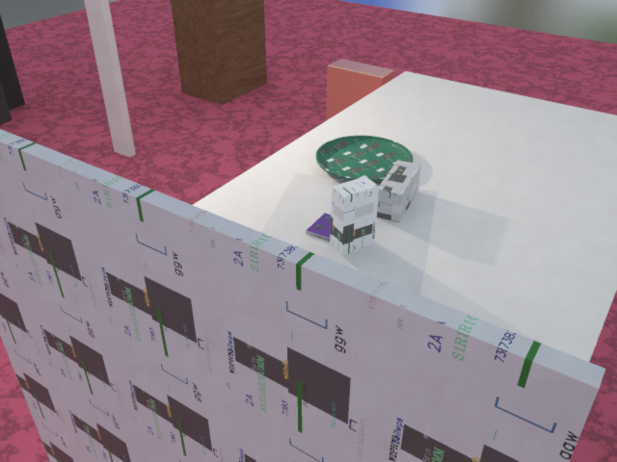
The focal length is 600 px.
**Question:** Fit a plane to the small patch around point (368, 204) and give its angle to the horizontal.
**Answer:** 90 degrees

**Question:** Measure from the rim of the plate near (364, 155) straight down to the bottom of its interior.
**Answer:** 1.8 cm

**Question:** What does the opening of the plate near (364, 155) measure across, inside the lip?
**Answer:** 22.2 cm

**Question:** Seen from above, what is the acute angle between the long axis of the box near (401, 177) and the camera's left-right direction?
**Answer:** 66 degrees

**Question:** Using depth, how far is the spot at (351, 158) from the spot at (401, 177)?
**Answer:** 23.8 cm

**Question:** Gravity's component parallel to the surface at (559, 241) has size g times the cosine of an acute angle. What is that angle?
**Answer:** 90 degrees

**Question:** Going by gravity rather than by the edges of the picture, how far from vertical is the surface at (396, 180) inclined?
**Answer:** 90 degrees

